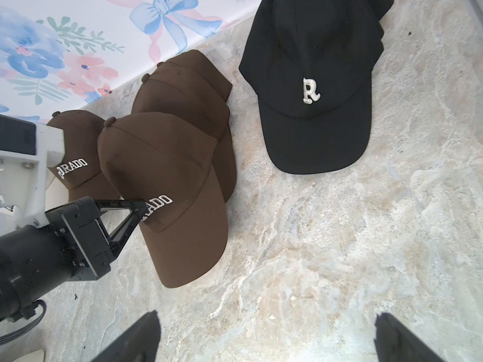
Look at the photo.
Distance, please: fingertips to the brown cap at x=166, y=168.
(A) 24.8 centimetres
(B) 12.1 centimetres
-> A
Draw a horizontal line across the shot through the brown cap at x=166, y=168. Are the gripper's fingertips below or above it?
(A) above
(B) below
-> B
